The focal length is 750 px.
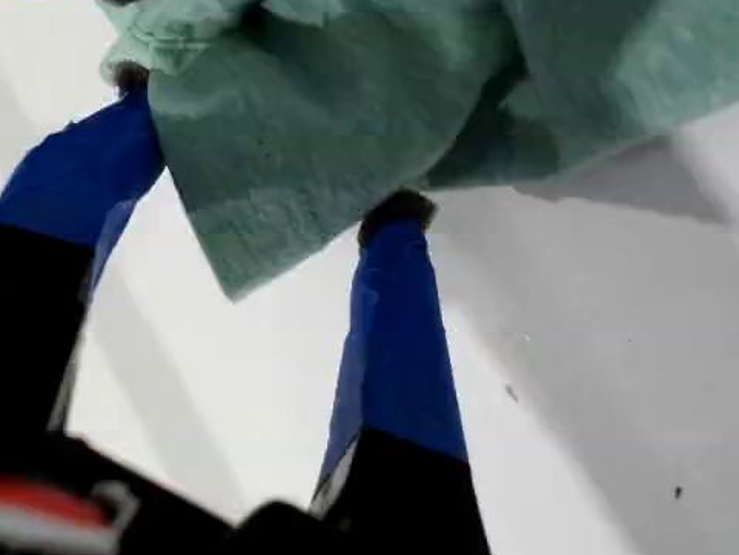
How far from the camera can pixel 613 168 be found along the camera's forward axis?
0.15 m

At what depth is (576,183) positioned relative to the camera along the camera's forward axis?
0.523 feet

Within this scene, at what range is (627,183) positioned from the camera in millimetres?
154

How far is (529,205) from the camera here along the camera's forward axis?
6.55 inches
